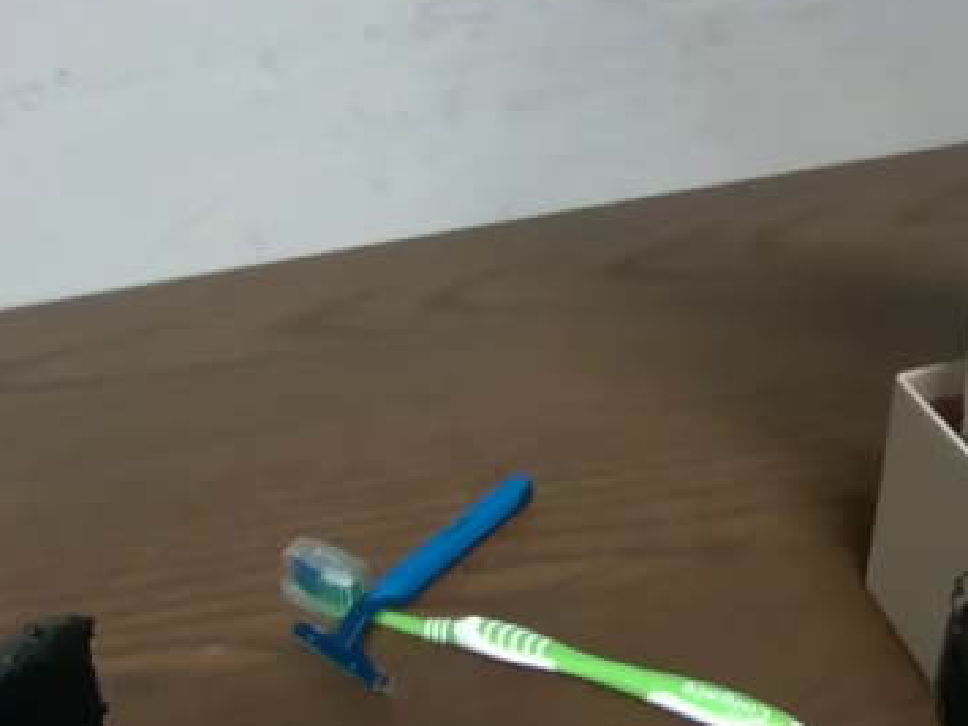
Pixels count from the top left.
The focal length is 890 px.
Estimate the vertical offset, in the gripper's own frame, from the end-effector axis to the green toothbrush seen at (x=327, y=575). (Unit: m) For the arm to point straight at the green toothbrush seen at (x=327, y=575), its up/down shift in the gripper's frame is 0.145 m down.
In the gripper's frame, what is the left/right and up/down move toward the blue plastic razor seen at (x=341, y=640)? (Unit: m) It's 0.056 m to the left and 0.156 m down.
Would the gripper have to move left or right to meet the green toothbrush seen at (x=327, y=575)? I'm going with left.
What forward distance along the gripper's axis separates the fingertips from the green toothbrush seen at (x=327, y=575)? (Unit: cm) Approximately 17.9 cm.
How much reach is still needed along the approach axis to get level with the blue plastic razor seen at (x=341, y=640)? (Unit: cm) Roughly 15.9 cm ahead of the tips.
